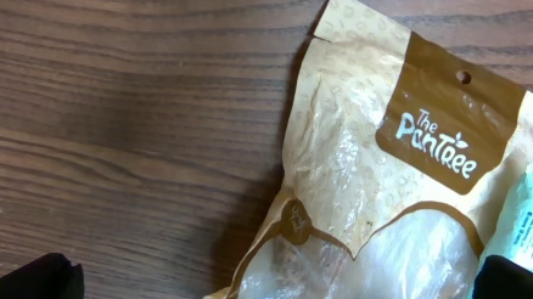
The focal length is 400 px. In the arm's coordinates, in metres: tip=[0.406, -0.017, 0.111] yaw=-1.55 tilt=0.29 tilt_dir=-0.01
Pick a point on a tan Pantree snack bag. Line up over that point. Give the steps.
Tan Pantree snack bag: pixel (418, 133)
Where the gripper would land: (260, 165)
Offset right in the picture ≈ 0.072 m
Offset up in the picture ≈ 0.022 m
Picture right, in the arm's axes = (cos(yaw), sin(yaw)) = (cos(-1.55), sin(-1.55)) = (0.021, -1.000)
Picture up, in the arm's axes = (-sin(yaw), cos(yaw)) = (1.000, 0.021)
Move = offset right × picture right + offset up × picture up = 0.072 × (0.021, -1.000) + 0.022 × (1.000, 0.021) = (0.024, -0.072) m
Target = tip + move = (0.406, -0.017) + (0.024, -0.072) = (0.430, -0.089) m
Length of the move = √(0.024² + (-0.072)²) = 0.076 m
Lined up to begin with (within 0.02 m)? 0.076 ≥ 0.02, so no
